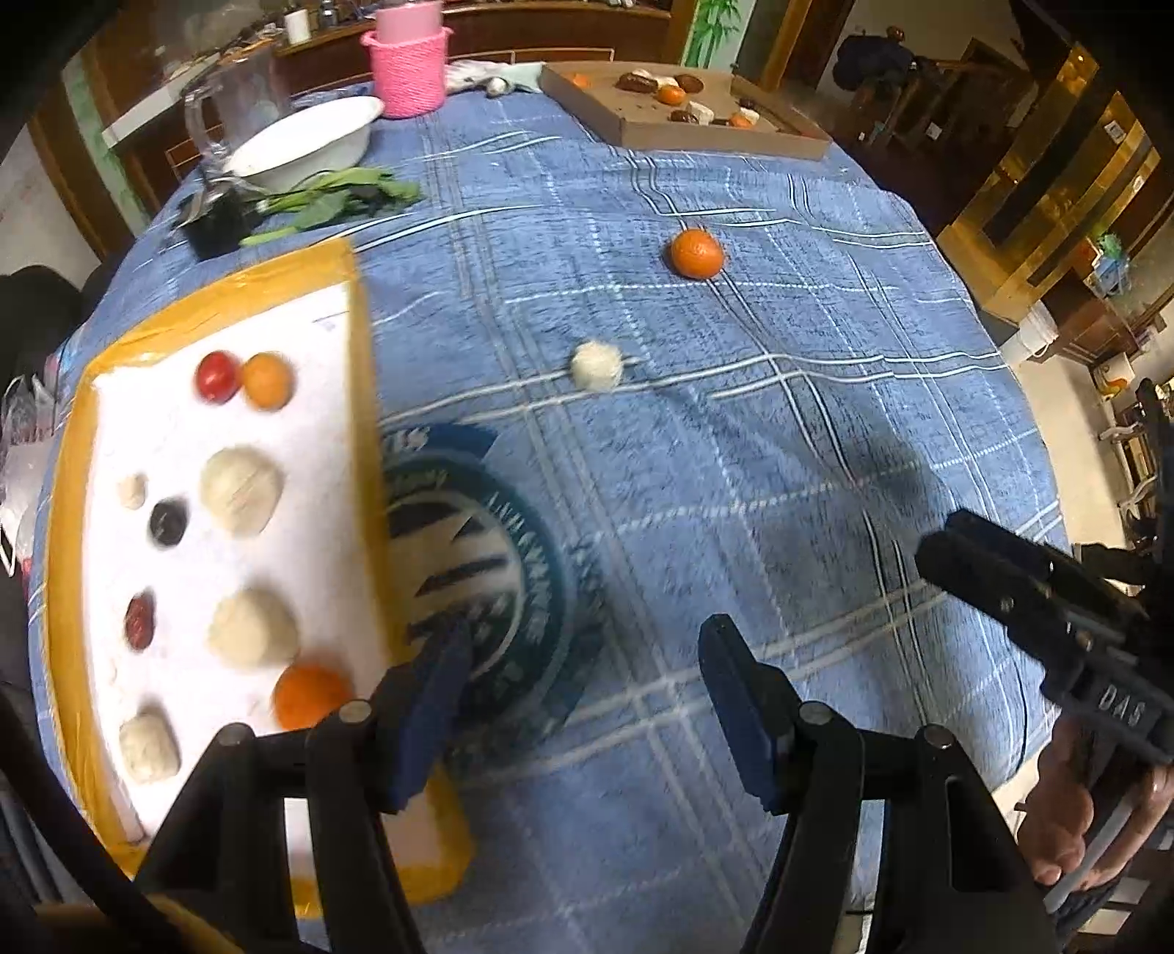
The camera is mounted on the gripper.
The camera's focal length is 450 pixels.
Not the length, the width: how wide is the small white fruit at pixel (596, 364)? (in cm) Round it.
The width of the small white fruit at pixel (596, 364) is 3 cm.
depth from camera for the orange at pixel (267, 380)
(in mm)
Relative to the camera, the orange at pixel (267, 380) sits at a depth of 176 mm.
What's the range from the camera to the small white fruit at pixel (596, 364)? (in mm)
Seen from the camera, the small white fruit at pixel (596, 364) lies at a depth of 207 mm.
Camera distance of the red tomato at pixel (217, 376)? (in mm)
The red tomato at pixel (217, 376) lies at roughly 178 mm from the camera.
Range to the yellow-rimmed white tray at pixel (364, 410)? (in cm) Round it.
In camera coordinates, the yellow-rimmed white tray at pixel (364, 410) has a depth of 18 cm.
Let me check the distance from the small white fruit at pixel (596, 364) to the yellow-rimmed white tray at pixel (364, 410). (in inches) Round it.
Measured in 3D, the distance from the small white fruit at pixel (596, 364) to the yellow-rimmed white tray at pixel (364, 410) is 4 in.
